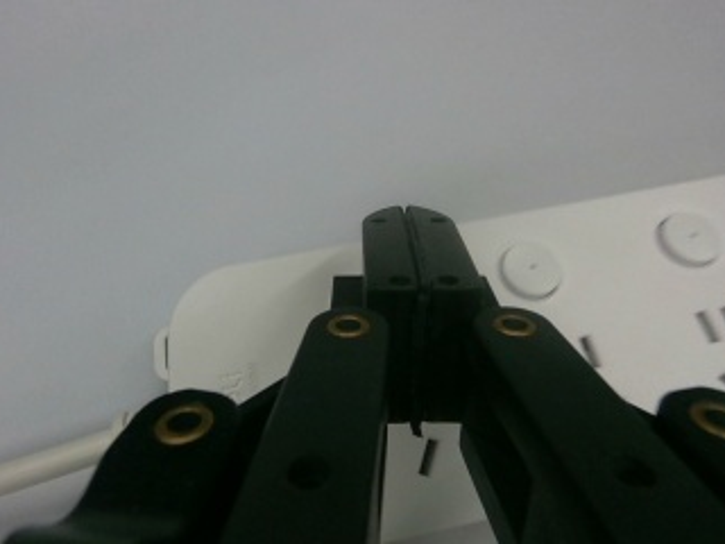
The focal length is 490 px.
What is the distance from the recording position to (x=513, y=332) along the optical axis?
0.071 m

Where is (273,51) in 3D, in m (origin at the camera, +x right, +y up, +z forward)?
(-0.036, 0.089, 0.197)

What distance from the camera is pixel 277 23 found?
0.673 ft

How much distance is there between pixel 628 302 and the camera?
0.114 metres

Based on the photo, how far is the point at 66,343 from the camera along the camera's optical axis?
0.472 ft

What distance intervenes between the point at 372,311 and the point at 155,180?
0.126 m

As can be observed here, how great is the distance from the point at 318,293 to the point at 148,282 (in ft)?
0.218

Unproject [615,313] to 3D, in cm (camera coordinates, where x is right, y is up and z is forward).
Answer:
(5.9, -1.0, 11.3)

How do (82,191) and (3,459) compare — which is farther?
(82,191)

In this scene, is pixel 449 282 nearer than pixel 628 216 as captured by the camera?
Yes

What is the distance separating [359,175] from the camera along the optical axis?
0.168 metres

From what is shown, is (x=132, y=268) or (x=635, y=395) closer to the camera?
(x=635, y=395)

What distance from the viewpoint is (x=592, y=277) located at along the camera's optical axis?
11.7 cm

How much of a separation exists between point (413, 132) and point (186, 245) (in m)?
0.087

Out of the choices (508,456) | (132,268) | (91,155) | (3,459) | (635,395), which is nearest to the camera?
(508,456)

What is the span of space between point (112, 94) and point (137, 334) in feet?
0.337

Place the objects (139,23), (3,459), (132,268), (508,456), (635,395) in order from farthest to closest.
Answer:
(139,23) > (132,268) > (3,459) > (635,395) > (508,456)

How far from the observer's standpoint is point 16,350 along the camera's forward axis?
0.470 ft

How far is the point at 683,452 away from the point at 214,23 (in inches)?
8.66

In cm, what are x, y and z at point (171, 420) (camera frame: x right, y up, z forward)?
(-2.3, -1.8, 6.0)

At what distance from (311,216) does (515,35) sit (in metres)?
0.117

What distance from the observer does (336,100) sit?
18.4 centimetres

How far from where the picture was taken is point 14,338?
14.5 centimetres
